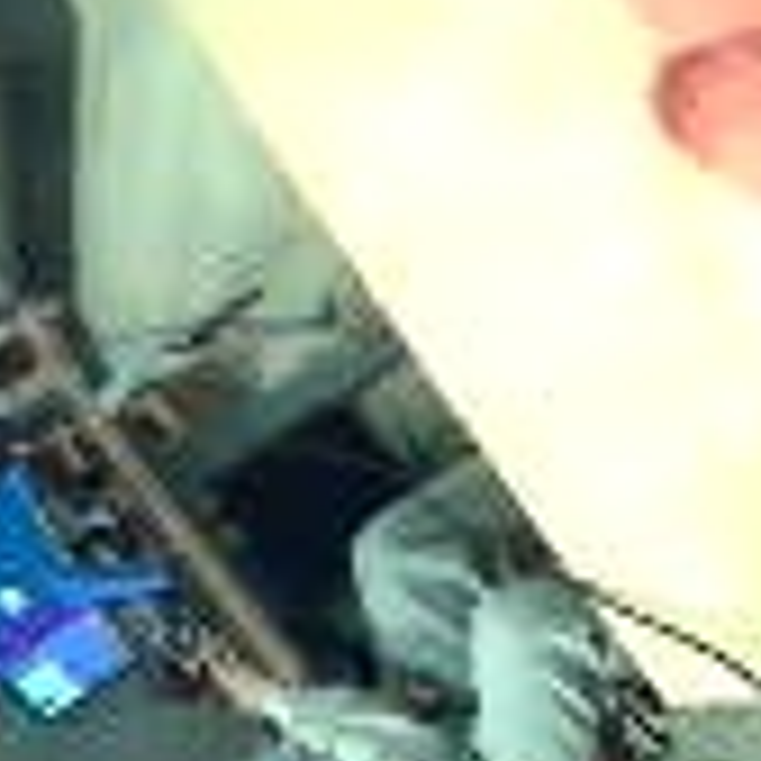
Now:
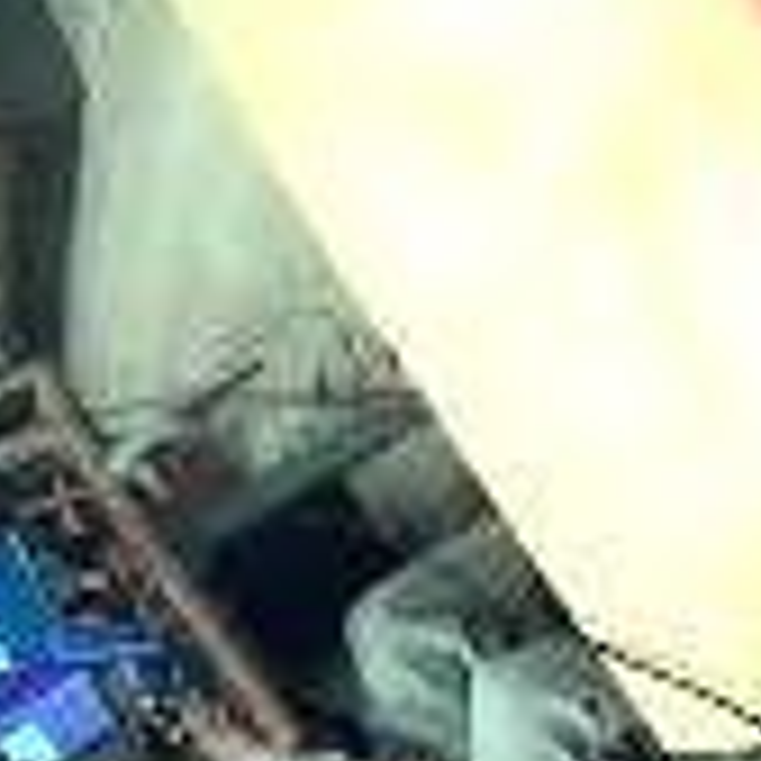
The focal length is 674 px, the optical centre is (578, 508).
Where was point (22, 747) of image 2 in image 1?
[42, 685]
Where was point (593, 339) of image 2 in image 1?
[563, 256]
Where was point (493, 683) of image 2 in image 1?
[497, 614]
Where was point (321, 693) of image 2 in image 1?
[332, 619]
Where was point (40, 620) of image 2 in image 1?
[51, 560]
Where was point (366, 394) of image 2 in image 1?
[366, 320]
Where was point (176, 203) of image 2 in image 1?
[172, 130]
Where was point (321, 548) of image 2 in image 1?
[322, 477]
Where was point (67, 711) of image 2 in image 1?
[84, 647]
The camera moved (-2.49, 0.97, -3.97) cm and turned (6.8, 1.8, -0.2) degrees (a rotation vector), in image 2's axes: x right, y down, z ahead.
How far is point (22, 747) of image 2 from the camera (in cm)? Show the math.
In image 1: (42, 685)
Lens distortion: too large to triangulate
Estimated depth ~ 139.4 cm
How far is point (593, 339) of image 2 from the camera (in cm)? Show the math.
In image 1: (563, 256)
Lens distortion: too large to triangulate
Estimated depth ~ 36.5 cm
